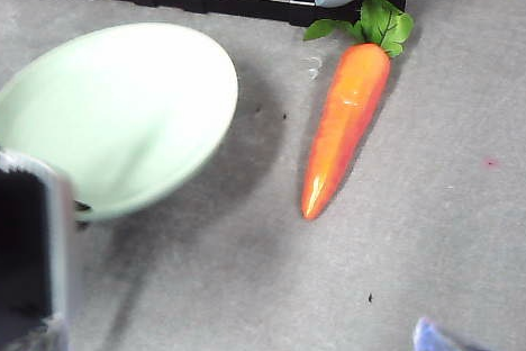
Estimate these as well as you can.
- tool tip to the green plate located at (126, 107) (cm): 31
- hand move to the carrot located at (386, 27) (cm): right: 11, then up: 8, then forward: 31
